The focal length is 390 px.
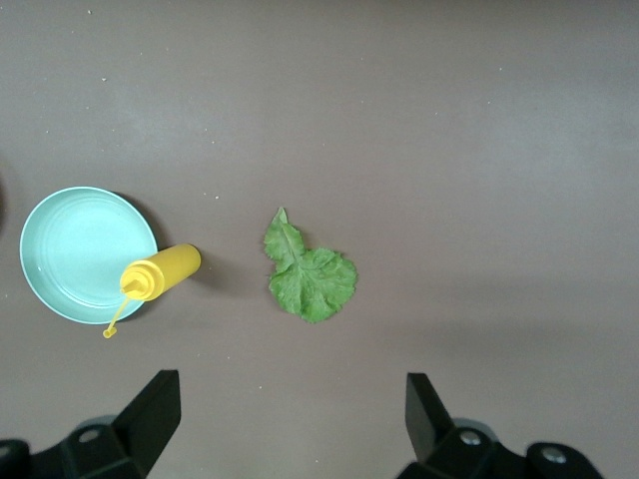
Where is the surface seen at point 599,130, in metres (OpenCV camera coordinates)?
(0.380, -0.152, 0.524)

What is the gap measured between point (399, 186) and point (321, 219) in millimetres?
119

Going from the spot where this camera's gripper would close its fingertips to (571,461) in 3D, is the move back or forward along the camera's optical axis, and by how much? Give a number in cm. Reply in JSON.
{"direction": "back", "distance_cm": 7.1}

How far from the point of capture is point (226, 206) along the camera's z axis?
21.78 inches

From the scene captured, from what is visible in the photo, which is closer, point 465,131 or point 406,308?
point 465,131

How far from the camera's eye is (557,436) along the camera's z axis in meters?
0.590

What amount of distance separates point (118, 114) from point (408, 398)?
56.0 cm

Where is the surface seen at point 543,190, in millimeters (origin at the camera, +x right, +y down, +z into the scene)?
(311, -72, 538)

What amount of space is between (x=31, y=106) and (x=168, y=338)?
0.385 meters

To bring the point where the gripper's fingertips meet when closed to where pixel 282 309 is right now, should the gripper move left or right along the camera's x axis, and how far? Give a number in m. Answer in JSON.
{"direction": "left", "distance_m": 0.048}

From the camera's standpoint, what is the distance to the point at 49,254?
56.4 cm

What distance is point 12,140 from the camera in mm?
549

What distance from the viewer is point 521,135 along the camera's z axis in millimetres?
528

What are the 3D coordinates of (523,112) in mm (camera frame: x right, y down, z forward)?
(275, -176, 523)

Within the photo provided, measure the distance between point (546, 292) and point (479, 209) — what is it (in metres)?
0.160

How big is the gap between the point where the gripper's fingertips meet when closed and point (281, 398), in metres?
0.470

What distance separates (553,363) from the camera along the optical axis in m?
0.573

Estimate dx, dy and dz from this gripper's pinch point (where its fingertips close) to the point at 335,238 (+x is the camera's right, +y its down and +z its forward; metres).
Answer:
(0.031, -0.064, 0.392)

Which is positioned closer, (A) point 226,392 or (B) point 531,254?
(B) point 531,254

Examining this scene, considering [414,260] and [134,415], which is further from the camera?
[414,260]

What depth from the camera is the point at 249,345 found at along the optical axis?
58.3cm

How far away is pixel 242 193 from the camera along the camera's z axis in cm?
55.0

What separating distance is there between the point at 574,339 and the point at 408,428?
0.550 m

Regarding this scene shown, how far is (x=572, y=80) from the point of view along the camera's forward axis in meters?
0.516

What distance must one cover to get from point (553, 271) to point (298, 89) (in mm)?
446
